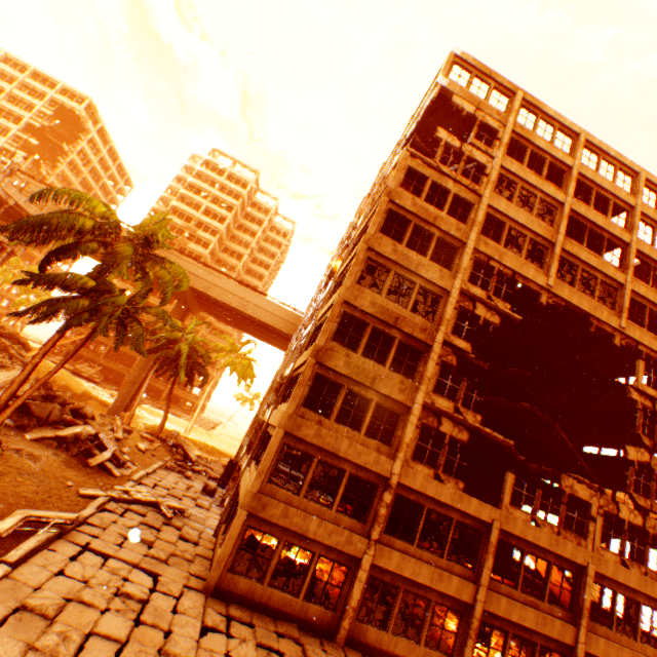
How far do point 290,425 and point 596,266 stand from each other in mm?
19465

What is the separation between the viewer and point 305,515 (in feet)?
39.8

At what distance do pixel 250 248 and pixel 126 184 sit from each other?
3873 centimetres

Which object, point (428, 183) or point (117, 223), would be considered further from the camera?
point (428, 183)

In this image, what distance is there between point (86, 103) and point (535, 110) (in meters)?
71.9

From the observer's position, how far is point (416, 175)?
18.5 metres

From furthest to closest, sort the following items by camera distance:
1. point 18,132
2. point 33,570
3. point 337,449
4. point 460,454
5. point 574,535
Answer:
point 18,132 > point 460,454 > point 574,535 > point 337,449 > point 33,570

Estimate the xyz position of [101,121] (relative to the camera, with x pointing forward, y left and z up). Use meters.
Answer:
(62.84, 43.50, 39.57)

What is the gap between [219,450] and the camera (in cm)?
4347

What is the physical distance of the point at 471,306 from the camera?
16250 mm

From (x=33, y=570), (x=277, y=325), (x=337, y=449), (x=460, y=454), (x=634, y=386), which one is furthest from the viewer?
(x=277, y=325)

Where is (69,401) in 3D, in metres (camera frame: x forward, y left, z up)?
(20.23, 15.97, -4.52)

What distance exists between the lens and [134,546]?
461 inches

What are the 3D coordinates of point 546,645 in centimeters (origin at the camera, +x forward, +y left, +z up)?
(1334, -886, -1286)

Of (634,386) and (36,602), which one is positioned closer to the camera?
(36,602)

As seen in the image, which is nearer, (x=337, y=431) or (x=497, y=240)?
(x=337, y=431)

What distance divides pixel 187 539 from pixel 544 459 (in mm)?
26660

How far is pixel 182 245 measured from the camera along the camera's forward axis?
194 feet

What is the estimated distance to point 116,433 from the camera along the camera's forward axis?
22531mm

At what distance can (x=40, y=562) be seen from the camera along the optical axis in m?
8.90

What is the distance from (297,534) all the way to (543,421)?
606 inches

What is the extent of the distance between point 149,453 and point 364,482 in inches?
623

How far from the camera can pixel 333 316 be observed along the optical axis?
560 inches
